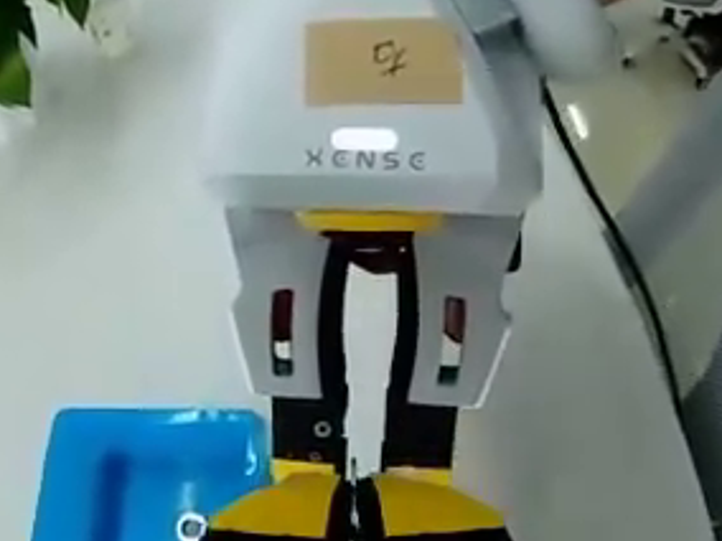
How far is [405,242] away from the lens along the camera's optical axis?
152mm

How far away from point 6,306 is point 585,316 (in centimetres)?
44.4

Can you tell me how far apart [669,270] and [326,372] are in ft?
0.98

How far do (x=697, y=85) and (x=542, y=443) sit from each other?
2117 mm

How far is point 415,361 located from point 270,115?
95mm

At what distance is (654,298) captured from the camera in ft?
1.18

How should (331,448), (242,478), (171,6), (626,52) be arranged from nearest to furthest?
(331,448), (242,478), (171,6), (626,52)

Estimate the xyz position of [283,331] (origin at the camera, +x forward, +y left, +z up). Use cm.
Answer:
(16.0, 2.3, -1.8)

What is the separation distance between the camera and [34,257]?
0.41 metres

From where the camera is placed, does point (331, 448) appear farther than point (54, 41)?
No

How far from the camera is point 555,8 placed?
81 mm

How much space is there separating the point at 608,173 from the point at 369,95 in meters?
1.60

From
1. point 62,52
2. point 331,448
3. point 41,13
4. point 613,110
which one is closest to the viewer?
point 331,448

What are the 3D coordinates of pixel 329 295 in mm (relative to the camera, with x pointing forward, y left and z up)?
(163, 10, -8)

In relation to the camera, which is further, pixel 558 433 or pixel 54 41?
pixel 54 41

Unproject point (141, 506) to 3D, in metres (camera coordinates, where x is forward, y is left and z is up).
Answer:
(0.270, 0.125, -0.138)

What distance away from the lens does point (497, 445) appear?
0.29 metres

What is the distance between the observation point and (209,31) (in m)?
0.67

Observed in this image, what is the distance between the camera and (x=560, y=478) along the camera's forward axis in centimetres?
26.9

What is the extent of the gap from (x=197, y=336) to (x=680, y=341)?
0.34 m

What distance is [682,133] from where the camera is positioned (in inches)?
12.19

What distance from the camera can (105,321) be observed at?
362mm
